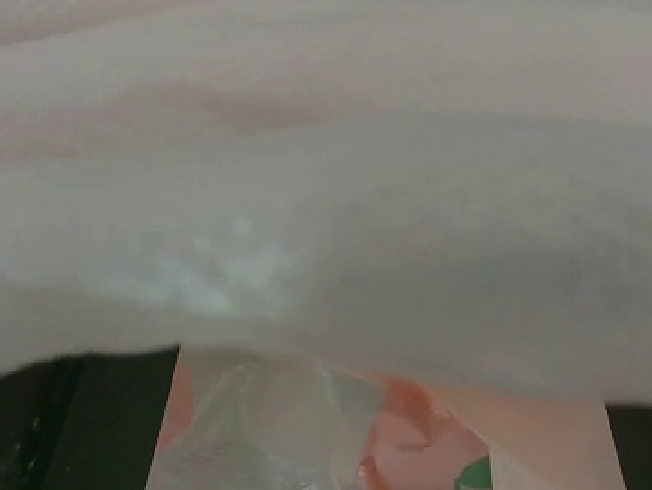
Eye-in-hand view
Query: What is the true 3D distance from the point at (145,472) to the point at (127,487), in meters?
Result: approx. 0.009 m
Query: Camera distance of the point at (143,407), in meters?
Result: approx. 0.131 m
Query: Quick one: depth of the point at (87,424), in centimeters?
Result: approx. 10.8 cm
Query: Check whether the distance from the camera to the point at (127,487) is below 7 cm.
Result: no
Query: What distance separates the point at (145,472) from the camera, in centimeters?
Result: approx. 13.4 cm
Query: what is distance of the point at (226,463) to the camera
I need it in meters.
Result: approx. 0.191 m
